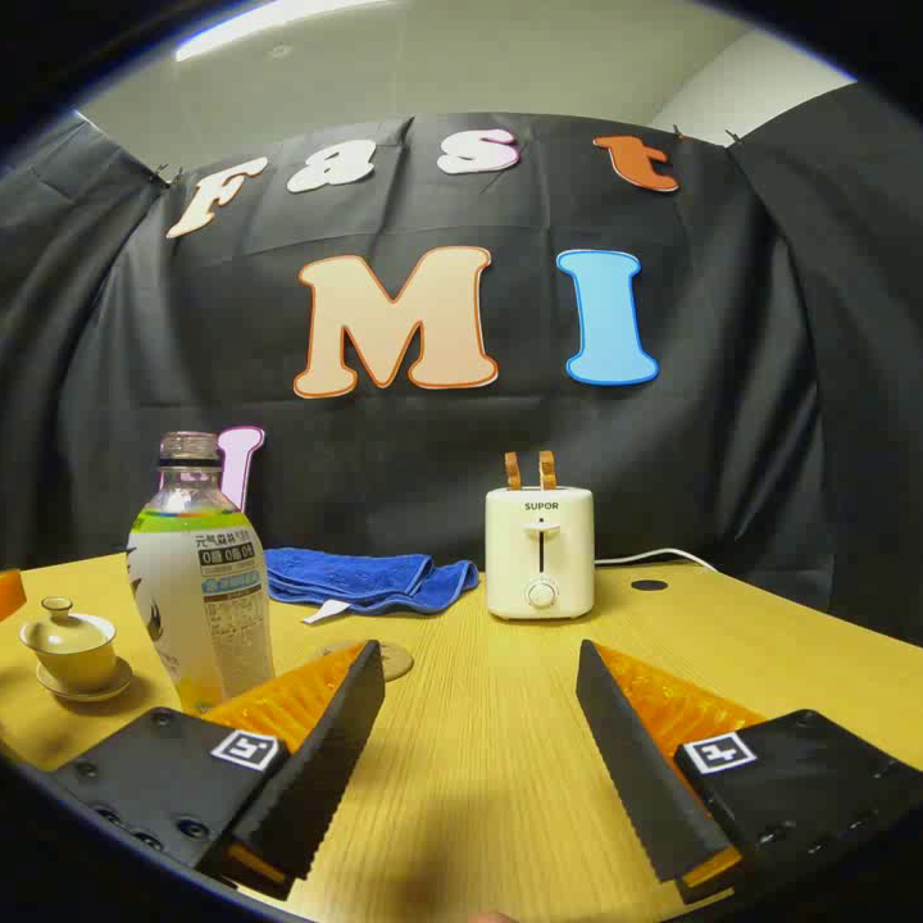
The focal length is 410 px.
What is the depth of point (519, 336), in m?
0.77
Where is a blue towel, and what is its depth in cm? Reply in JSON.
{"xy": [314, 572], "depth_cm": 56.1}
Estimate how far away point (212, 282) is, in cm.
77.6
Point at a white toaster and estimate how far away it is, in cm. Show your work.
Position in the image: (536, 521)
Opposite edges: (485, 552), (594, 552)
Apparent size = 594 - 485 = 109 px
Real size ≈ 12.7 cm
Distance = focal length × real size / apparent size = 410 × 12.7 / 109 = 47.8 cm
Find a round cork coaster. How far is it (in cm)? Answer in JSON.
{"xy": [394, 658], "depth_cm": 35.9}
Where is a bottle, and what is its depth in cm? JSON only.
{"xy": [195, 559], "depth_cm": 12.6}
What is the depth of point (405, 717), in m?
0.26
